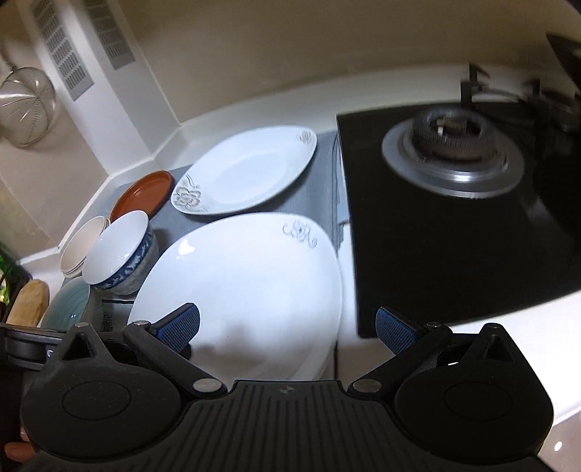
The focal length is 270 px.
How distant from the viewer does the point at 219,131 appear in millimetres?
569

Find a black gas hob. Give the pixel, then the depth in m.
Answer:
(472,218), 0.218 m

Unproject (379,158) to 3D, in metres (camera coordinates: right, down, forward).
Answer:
(0.116, -0.109, 0.321)

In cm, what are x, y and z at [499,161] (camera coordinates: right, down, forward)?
(25.6, -10.0, 24.3)

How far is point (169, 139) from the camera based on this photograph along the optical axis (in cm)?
53.1

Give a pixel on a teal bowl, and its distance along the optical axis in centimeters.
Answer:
[66,308], 27.4 centimeters

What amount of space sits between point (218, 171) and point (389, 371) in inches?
16.06

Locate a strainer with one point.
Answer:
[25, 105]

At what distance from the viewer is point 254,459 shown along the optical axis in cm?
3.6

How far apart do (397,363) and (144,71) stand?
25.80 inches

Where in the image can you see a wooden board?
(29, 301)

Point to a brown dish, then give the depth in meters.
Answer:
(145, 192), 0.474 meters

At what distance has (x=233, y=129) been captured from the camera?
563mm

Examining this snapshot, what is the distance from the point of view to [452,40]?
354 mm

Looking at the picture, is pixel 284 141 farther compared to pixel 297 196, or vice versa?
pixel 284 141

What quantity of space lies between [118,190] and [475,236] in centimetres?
63.8

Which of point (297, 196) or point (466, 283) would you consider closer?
point (466, 283)

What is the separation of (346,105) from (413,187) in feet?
0.965

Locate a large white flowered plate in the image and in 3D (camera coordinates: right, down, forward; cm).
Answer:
(251, 283), at (-3.4, 3.6, 24.6)

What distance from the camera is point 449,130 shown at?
267 millimetres

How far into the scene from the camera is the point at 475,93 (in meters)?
0.384

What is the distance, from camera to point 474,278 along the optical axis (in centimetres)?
18.1

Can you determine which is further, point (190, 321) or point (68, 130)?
point (68, 130)
